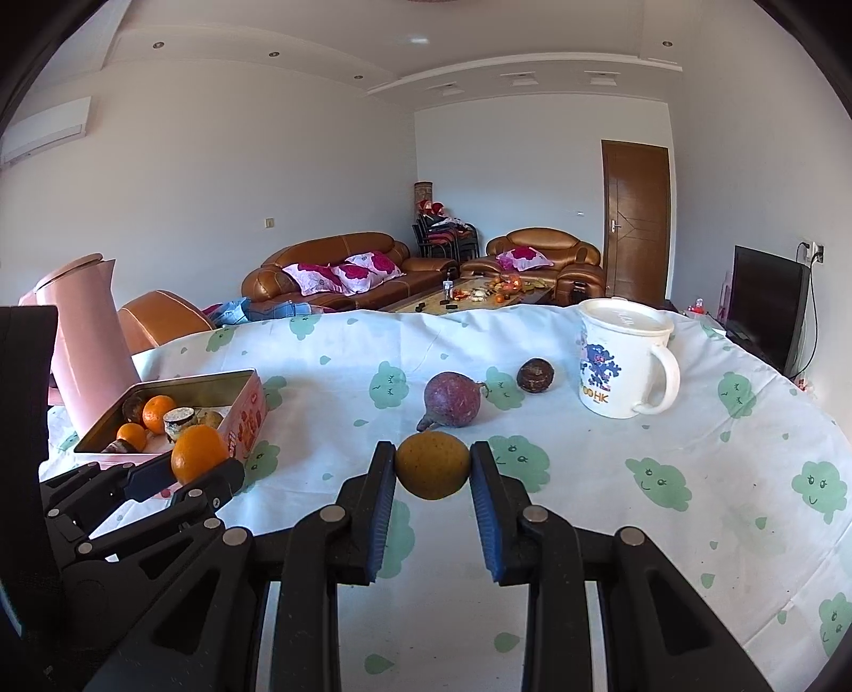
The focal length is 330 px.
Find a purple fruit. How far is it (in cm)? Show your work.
Location: (451, 397)
Edge pixels: (423, 399), (478, 410)
Size in pixels = √((478 − 423)² + (410 − 399)²) = 56 px
True size ≈ 4.7 cm
Distance = focal length × true size ÷ size in pixels = 330 × 4.7 ÷ 56 = 27.7 cm
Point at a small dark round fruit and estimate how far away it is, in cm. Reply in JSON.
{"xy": [537, 373], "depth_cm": 33.1}
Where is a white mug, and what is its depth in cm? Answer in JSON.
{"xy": [625, 335], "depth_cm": 24.1}
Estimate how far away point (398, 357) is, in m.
0.376
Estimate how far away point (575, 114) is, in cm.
292.5
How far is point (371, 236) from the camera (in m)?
3.379
